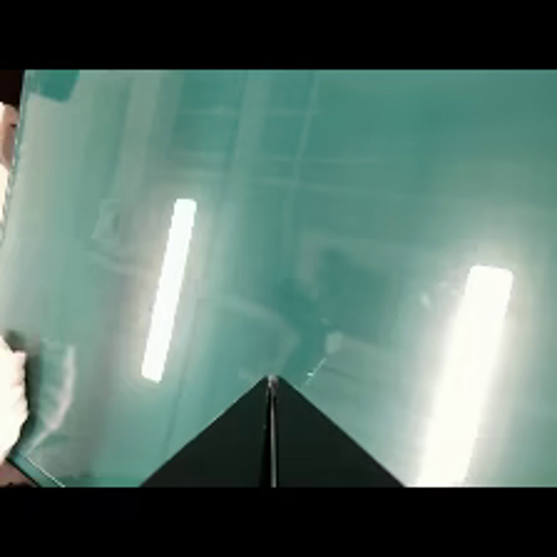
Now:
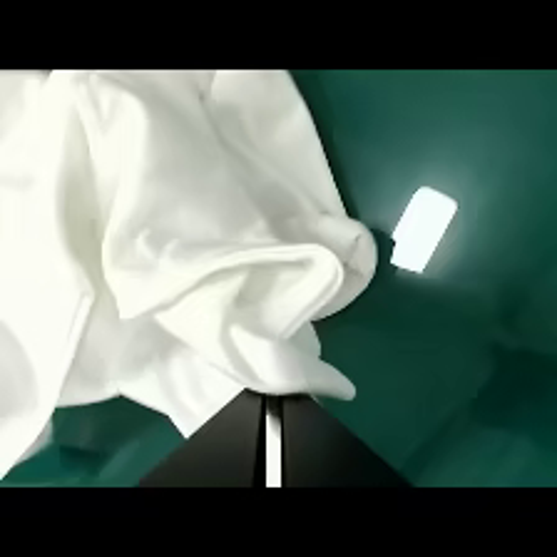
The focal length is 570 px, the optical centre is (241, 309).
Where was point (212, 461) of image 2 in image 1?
on the gripper
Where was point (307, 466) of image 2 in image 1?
on the gripper
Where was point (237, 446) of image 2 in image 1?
on the gripper
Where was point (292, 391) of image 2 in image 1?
moved
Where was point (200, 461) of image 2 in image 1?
on the gripper
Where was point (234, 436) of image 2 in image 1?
on the gripper
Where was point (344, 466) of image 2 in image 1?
on the gripper
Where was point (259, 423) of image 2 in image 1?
on the gripper
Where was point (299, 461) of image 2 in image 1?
on the gripper
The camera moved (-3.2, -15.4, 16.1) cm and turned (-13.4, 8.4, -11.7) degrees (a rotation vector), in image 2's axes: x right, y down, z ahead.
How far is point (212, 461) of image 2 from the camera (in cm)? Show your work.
Match in image 1: it moves with the camera, so can't triangulate
Depth ≈ 11.2 cm
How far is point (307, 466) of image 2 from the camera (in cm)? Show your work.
Match in image 1: it moves with the camera, so can't triangulate
Depth ≈ 11.0 cm
